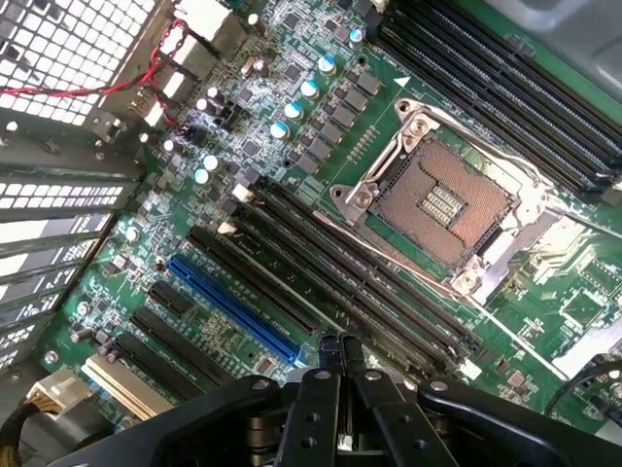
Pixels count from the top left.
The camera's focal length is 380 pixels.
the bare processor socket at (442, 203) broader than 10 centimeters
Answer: no
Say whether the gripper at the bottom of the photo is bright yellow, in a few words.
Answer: No, it's black.
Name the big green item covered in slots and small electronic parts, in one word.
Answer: Motherboard
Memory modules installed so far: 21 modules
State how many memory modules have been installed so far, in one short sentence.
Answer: 21 memory modules have been installed so far.
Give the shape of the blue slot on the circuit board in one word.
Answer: Rectangular
